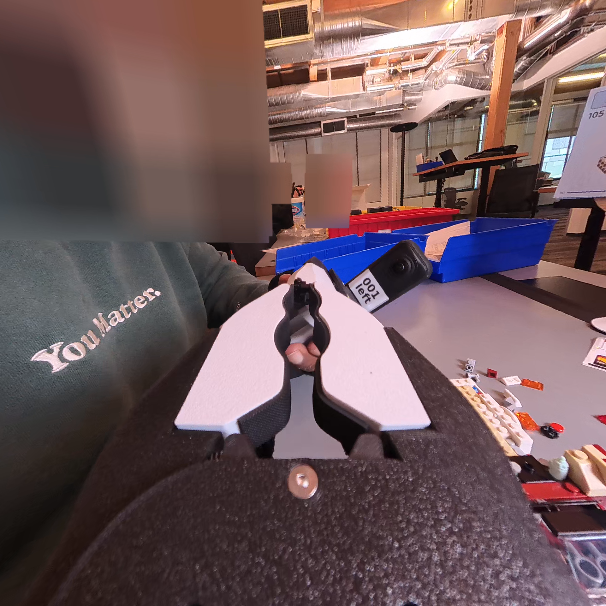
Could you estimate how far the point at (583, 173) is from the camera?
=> 33.6 cm
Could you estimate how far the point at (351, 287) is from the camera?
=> 28.6 cm
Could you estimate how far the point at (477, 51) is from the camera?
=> 339.8 cm
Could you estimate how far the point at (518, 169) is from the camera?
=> 313.5 cm
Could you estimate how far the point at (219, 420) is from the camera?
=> 6.4 cm
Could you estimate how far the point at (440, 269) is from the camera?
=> 54.2 cm
